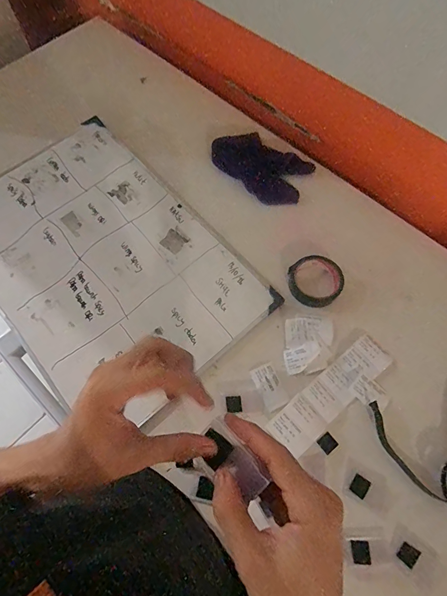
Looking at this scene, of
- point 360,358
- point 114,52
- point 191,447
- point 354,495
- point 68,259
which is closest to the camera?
point 191,447

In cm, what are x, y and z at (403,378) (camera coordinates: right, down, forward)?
(29.4, 13.2, 58.0)

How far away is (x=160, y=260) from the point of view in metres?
0.658

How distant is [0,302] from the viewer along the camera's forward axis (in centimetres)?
62.5

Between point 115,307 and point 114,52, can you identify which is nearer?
point 115,307

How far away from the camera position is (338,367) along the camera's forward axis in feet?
1.926

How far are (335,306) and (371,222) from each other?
0.204 metres

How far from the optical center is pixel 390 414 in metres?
0.553

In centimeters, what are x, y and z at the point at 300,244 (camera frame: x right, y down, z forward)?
(15.4, -10.7, 70.7)

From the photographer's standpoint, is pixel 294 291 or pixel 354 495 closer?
pixel 354 495

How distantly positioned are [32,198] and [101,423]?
59.6 centimetres

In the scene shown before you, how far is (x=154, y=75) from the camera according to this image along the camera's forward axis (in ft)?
2.804

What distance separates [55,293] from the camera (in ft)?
2.077

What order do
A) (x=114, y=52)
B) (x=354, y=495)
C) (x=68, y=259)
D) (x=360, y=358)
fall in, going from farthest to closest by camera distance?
(x=114, y=52) → (x=68, y=259) → (x=360, y=358) → (x=354, y=495)

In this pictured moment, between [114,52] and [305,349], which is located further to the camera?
[114,52]

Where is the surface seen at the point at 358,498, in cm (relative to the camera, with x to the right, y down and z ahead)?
(19.6, 28.9, 51.3)

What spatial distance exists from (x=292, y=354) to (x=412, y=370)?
20.0cm

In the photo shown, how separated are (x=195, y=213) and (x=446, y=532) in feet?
2.126

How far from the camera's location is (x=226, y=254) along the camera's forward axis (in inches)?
25.96

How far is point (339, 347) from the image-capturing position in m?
0.604

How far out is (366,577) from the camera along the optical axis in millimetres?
477

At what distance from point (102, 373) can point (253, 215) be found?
20.85 inches

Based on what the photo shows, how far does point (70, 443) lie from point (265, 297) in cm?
43.1
